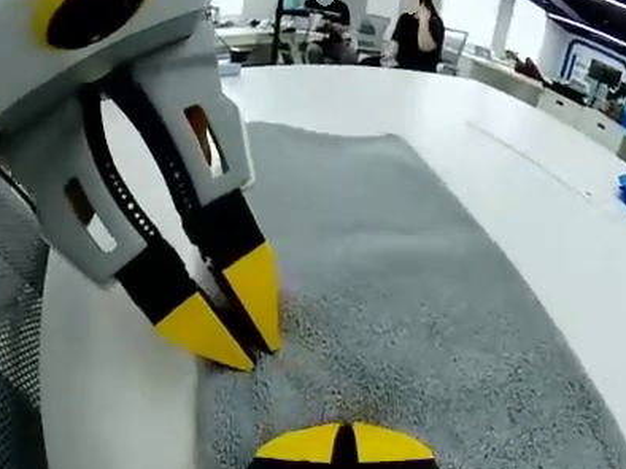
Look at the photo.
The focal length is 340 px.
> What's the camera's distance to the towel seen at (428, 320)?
~15.9 centimetres
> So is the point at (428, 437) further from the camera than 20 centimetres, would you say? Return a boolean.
False
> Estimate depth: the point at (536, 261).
~21.9 centimetres
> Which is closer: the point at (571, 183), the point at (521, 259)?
The point at (521, 259)
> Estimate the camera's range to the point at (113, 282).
~10.0 centimetres
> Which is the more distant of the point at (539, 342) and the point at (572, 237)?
The point at (572, 237)
